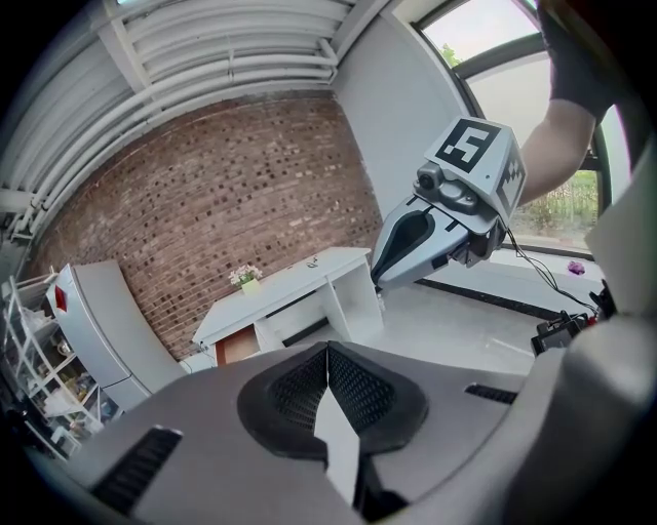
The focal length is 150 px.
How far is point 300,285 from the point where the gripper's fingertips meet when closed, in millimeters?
818

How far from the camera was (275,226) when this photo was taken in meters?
1.342

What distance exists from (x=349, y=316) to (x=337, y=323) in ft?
0.561

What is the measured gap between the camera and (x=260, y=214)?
1.273 meters

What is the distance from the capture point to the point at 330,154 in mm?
1447

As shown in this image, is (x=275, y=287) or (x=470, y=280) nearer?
(x=275, y=287)

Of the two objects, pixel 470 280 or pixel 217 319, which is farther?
pixel 470 280

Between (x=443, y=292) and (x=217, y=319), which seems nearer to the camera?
(x=217, y=319)

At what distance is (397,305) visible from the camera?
60.29 inches

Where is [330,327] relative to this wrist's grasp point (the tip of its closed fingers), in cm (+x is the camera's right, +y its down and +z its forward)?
(-0.4, 62.7, 146.0)

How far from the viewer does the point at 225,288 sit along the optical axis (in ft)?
4.015

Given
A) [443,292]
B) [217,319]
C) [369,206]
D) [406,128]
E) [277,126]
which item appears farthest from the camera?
[369,206]

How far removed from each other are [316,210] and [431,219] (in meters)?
1.441

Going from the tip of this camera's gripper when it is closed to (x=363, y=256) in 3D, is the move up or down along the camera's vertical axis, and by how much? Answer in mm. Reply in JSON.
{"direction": "up", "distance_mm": 99}

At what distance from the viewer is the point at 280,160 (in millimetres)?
1266

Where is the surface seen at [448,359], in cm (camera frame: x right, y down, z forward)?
(80.2, 65.3, 80.3)

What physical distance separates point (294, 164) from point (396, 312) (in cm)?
175.4

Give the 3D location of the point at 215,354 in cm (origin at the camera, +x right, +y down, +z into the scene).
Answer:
(-67.2, 53.6, 71.5)

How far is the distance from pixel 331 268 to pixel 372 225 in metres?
1.036

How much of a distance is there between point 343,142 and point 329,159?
0.321 m

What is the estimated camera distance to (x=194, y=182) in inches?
38.90

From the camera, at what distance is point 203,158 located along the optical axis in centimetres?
98.1

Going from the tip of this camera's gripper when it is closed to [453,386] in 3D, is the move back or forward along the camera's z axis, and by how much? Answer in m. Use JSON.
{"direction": "back", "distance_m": 0.068}

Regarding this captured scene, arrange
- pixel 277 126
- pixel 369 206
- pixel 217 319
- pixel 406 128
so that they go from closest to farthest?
1. pixel 217 319
2. pixel 406 128
3. pixel 277 126
4. pixel 369 206

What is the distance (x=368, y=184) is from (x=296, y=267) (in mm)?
1265

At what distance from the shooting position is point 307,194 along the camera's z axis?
4.657 feet

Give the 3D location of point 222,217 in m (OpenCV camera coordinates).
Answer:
(-0.911, -0.387, 1.142)
